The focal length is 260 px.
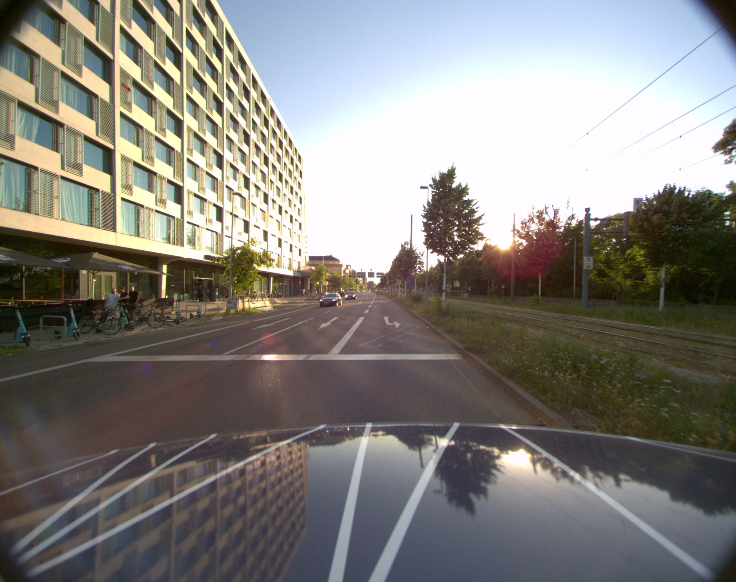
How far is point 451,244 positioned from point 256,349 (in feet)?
32.3

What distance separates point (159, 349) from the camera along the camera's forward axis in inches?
322

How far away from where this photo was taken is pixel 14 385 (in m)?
5.08

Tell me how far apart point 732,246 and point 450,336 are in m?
27.3

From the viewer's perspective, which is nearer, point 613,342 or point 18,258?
point 613,342

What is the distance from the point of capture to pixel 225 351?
25.1ft

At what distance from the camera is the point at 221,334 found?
10817mm

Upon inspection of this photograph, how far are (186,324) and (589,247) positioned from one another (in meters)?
43.5

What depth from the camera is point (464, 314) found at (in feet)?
41.1

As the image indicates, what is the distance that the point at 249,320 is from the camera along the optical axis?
51.8 ft

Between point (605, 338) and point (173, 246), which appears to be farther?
point (173, 246)

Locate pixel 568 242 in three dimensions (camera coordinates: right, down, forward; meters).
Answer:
(27.53, -7.13, 35.72)

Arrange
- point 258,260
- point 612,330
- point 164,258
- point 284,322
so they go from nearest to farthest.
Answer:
1. point 612,330
2. point 284,322
3. point 258,260
4. point 164,258

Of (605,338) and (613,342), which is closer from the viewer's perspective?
(613,342)

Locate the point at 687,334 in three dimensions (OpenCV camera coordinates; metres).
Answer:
(11.82, 1.49, 9.61)

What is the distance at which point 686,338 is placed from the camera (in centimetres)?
871

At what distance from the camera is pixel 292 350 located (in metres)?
7.48

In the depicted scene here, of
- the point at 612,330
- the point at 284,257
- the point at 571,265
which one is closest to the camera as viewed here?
the point at 612,330

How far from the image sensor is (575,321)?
13018mm

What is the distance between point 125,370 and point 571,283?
152ft

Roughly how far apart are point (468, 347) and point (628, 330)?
8.18 metres

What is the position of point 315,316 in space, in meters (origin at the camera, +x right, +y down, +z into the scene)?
(-3.75, 1.53, 17.74)

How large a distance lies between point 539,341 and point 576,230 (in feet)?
126
